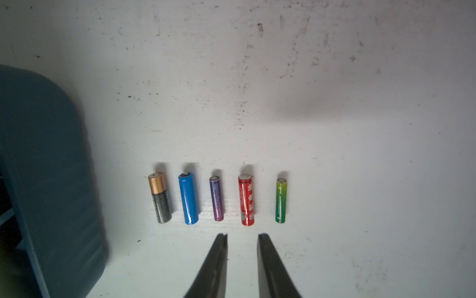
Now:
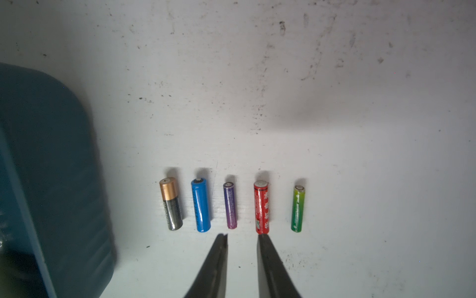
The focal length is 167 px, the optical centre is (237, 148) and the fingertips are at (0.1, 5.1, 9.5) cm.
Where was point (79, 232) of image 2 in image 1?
[69, 225]
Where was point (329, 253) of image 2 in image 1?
[313, 244]
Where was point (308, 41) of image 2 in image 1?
[284, 41]
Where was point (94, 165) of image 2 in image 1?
[86, 161]
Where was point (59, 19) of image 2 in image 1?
[52, 23]
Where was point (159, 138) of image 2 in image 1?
[148, 134]
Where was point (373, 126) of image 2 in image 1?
[349, 121]
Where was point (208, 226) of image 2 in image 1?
[195, 219]
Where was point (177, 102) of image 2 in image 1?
[164, 99]
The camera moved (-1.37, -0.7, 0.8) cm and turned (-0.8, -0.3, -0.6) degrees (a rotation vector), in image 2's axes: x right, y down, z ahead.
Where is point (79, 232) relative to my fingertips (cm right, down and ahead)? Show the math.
Match in image 1: (69, 225)
Lens distortion: small
With the camera's turn undone = (69, 225) rotated by (0.8, 0.3, 0.6) degrees = (71, 220)
Disparity in y = 220 - 232 = -12 px
Pixels from centre = 220 - 148 = 72 px
Depth = (focal length × move down - pixels from centre × move ahead) / disparity = (167 × (-0.7) - 72 × 0.8) / (-12) = (-116.9 - 57.6) / (-12) = -174.5 / (-12) = 14.5 cm
Right of the camera ≈ -13.8 cm
Down from the camera ≈ 6.9 cm
Offset = (right, down, depth) - fingertips = (-13.8, 6.9, 14.5) - (0.1, 5.1, 9.5) = (-13.9, 1.8, 5.0) cm
Between the fingers? no
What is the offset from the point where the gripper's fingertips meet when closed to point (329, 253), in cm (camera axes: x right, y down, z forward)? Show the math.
Match in image 1: (313, 244)
Lens distortion: small
With the camera's turn undone = (313, 244) rotated by (0.8, 0.3, 0.6) degrees = (312, 242)
Disparity in x = 312 - 329 = -17 px
Pixels from centre = 312 - 237 = 75 px
Depth = (focal length × move right - pixels from centre × move ahead) / disparity = (167 × (-1.37) - 75 × 0.8) / (-17) = (-228.79 - 60) / (-17) = -288.79 / (-17) = 17.0 cm
Right of the camera ≈ 9.3 cm
Down from the camera ≈ 10.0 cm
Offset = (right, down, depth) - fingertips = (9.3, 10.0, 17.0) - (0.1, 5.1, 9.5) = (9.2, 4.9, 7.5) cm
Between the fingers? no
